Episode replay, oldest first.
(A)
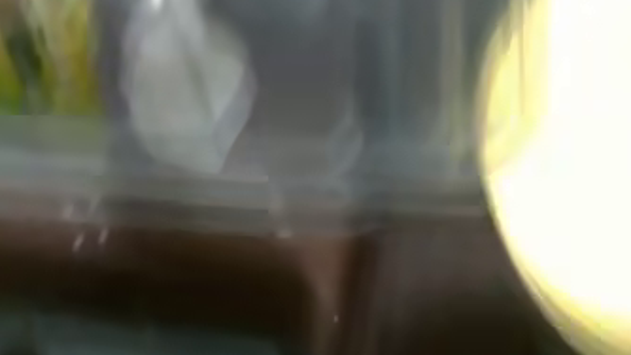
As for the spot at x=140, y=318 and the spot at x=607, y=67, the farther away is the spot at x=607, y=67.
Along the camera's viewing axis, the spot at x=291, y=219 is 24.1 centimetres out.
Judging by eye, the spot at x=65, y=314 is 21.7 centimetres from the camera.
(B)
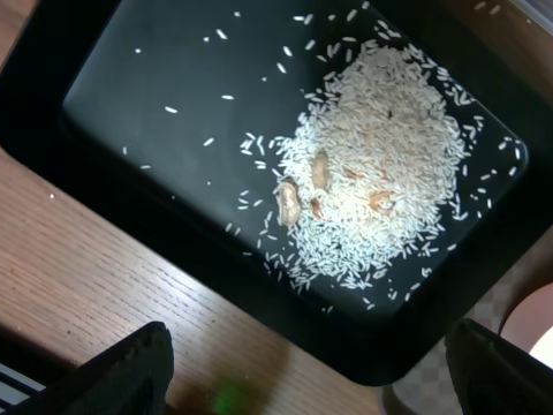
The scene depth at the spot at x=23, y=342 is 27.9 centimetres.
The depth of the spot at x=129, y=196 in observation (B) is 23.4 centimetres.
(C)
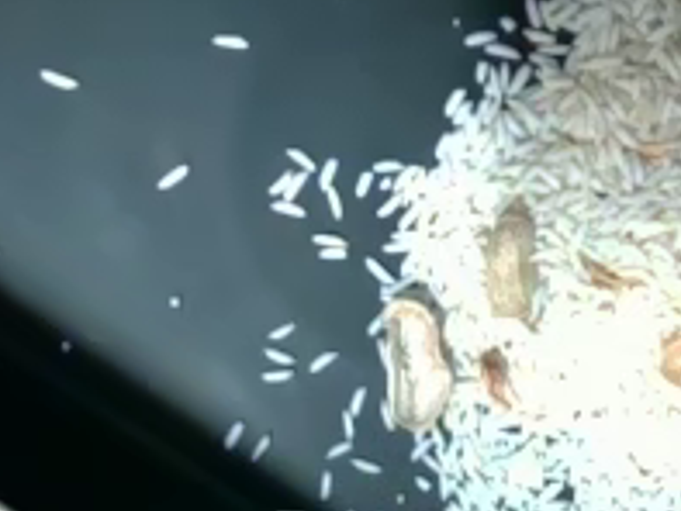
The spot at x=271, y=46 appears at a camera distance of 22.6 centimetres.
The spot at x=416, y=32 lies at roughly 22.3 centimetres from the camera.
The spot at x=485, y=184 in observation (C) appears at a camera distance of 22.4 centimetres.
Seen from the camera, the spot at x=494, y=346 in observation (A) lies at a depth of 25.4 centimetres.
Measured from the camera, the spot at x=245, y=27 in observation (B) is 21.1 centimetres away.
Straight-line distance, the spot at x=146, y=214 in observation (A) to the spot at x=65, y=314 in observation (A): 4.6 centimetres.
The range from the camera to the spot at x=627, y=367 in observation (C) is 22.5 centimetres.
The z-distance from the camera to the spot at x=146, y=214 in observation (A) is 22.8 centimetres.
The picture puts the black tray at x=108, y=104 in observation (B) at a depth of 22.8 centimetres.
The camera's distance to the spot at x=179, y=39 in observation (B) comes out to 21.5 centimetres.
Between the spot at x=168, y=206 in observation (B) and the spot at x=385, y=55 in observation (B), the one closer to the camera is the spot at x=385, y=55 in observation (B).
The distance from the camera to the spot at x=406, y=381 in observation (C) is 23.3 centimetres.
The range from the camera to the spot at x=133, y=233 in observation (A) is 22.6 centimetres.
